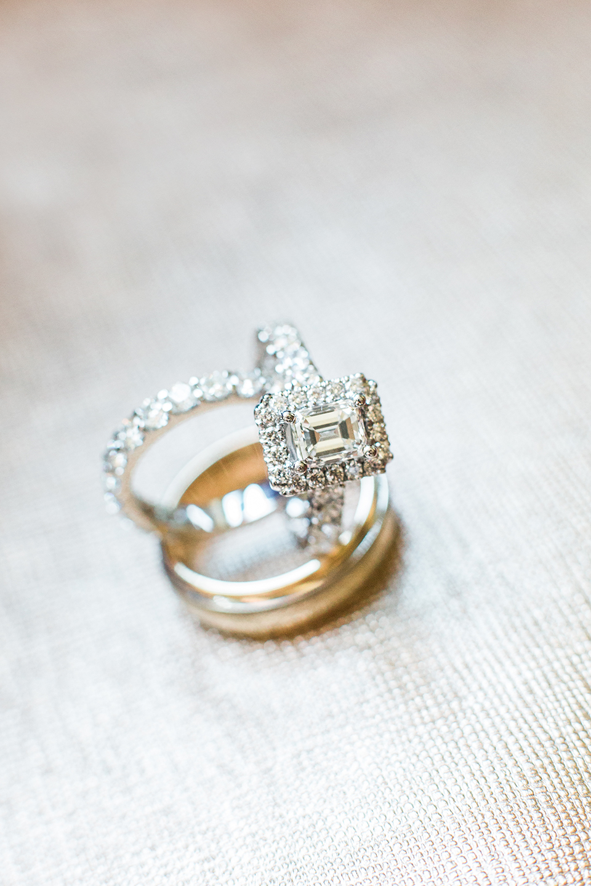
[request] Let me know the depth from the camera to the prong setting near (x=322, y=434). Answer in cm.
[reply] It's 8.8 centimetres away.
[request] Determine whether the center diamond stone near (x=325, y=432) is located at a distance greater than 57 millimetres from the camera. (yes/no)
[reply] Yes
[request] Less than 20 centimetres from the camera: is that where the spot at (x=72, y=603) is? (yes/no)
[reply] Yes
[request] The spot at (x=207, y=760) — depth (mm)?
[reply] 92 millimetres from the camera.
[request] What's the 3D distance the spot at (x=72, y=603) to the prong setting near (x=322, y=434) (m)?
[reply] Estimated: 0.032 metres.
